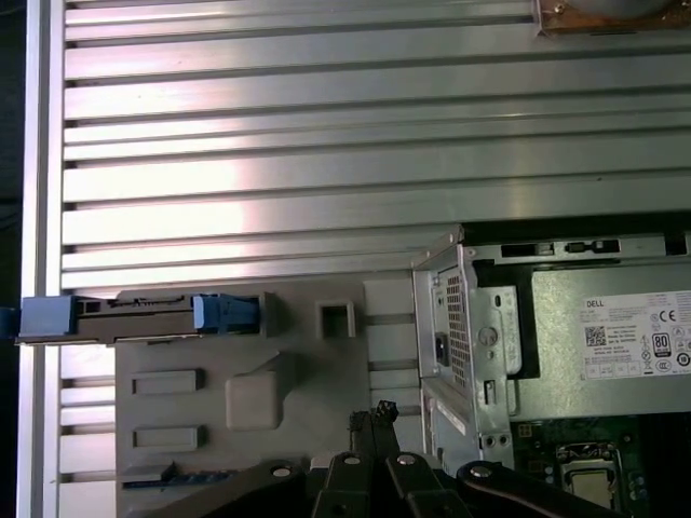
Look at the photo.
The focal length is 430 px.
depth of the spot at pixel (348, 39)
It's 40.3 centimeters away.
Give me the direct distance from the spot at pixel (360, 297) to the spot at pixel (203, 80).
Around 25.1 centimeters.
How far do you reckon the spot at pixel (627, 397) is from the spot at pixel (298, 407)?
Roughly 24.2 centimeters.
